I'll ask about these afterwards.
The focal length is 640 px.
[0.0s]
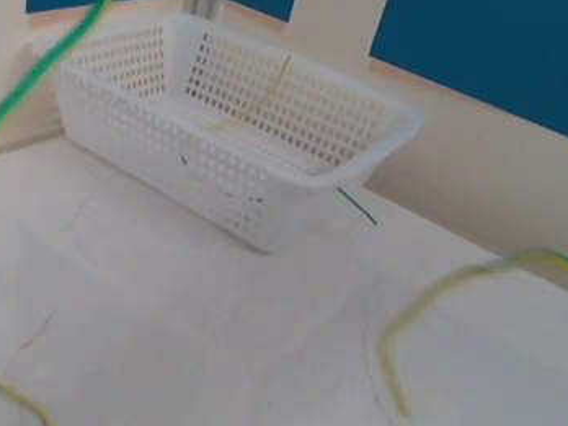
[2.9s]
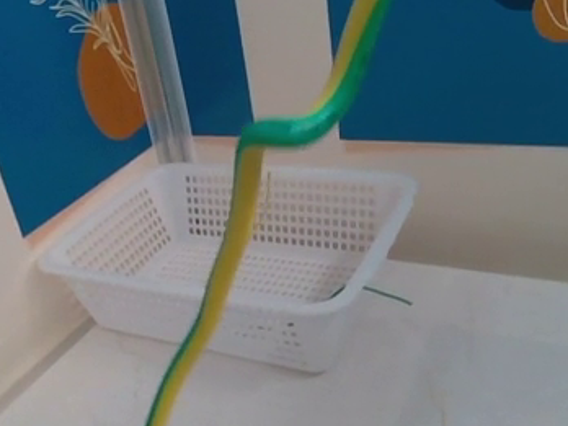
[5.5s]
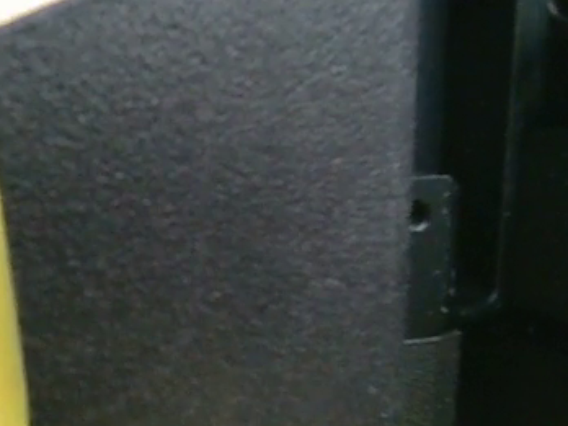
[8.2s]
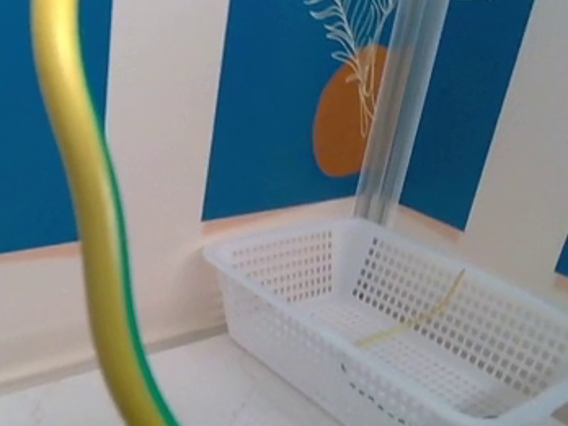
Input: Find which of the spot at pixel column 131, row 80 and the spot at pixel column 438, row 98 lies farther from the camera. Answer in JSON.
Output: {"answer": "spot at pixel column 438, row 98"}
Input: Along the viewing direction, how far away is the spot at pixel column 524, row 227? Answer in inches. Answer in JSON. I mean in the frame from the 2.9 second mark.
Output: {"answer_in": 28.7}
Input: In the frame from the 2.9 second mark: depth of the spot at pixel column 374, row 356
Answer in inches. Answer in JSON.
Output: {"answer_in": 24.2}
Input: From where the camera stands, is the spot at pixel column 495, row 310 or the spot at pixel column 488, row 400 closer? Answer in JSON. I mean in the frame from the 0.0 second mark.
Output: {"answer": "spot at pixel column 488, row 400"}
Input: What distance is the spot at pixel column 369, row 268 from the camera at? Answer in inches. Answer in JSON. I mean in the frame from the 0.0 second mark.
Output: {"answer_in": 24.5}
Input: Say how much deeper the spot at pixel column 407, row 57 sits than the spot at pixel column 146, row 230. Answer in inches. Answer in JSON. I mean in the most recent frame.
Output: {"answer_in": 6.1}
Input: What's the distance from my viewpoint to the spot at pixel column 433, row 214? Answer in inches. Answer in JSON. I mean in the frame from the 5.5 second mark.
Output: {"answer_in": 2.4}
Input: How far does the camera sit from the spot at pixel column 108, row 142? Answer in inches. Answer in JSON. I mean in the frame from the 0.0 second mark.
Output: {"answer_in": 24.8}
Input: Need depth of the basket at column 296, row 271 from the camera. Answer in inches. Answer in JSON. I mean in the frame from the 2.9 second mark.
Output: {"answer_in": 29.6}
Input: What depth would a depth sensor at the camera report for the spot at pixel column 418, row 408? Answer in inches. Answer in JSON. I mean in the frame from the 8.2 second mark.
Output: {"answer_in": 19.8}
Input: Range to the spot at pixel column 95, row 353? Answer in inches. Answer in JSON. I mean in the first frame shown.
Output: {"answer_in": 17.2}
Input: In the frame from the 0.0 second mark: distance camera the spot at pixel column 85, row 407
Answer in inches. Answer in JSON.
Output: {"answer_in": 15.6}
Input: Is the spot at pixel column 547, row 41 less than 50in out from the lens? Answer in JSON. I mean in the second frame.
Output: {"answer": true}
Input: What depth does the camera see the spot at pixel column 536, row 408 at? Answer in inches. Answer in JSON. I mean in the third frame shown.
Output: {"answer_in": 2.6}
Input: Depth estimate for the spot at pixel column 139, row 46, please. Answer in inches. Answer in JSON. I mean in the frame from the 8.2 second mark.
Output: {"answer_in": 22.1}
